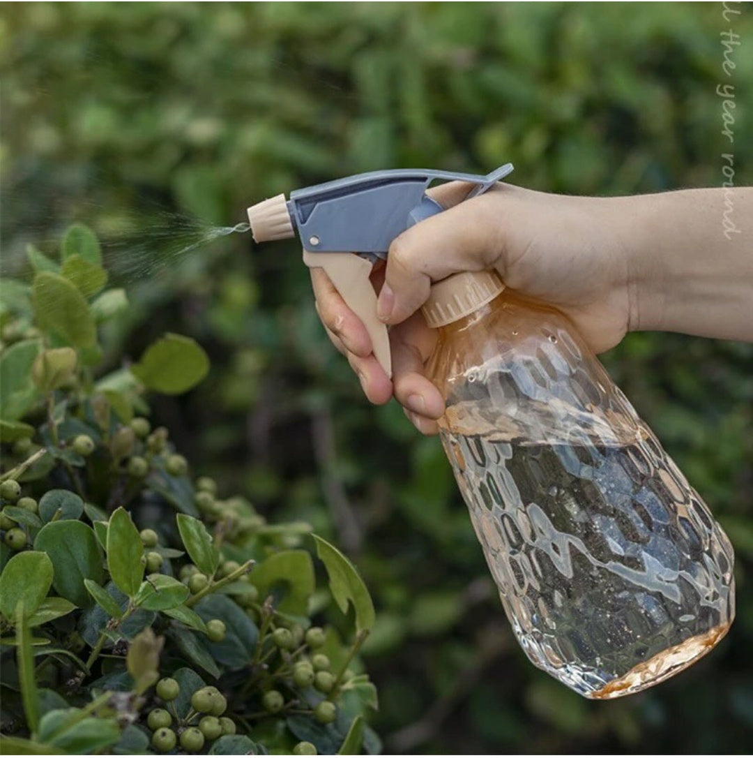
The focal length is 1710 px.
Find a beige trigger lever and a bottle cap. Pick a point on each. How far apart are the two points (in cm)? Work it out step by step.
Beige trigger lever: pixel (356, 294), depth ≈ 67.7 cm
Bottle cap: pixel (460, 296), depth ≈ 66.7 cm
Gap across the image ≈ 4.1 cm
Depth gap = 67.7 − 66.7 = 1.0 cm
Distance = √(gap across the image² + depth gap²) = √(4.1² + 1.0²) = 4.2 cm
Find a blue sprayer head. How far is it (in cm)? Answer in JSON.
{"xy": [358, 229], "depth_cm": 65.8}
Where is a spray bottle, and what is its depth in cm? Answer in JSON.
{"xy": [536, 451], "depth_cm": 68.0}
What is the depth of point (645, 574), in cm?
66.7
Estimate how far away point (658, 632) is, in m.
0.666
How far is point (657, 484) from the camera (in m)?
0.692
